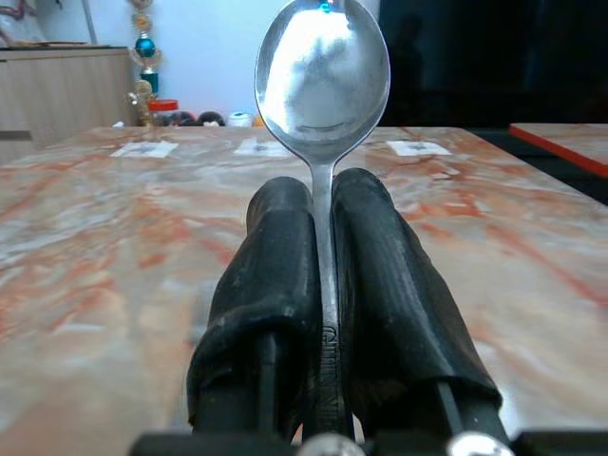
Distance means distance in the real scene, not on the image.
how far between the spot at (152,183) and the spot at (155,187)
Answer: 2.1 cm.
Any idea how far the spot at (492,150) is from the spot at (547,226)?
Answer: 35.5 cm.
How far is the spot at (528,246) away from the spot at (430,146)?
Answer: 40.8 cm.
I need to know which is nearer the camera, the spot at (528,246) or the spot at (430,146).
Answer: The spot at (528,246).
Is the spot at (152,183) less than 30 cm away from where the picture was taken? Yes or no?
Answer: No.
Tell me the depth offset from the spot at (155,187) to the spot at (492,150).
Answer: 20.4 cm.
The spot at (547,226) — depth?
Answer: 41.9 cm.
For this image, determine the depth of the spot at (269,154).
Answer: 69.1 cm.
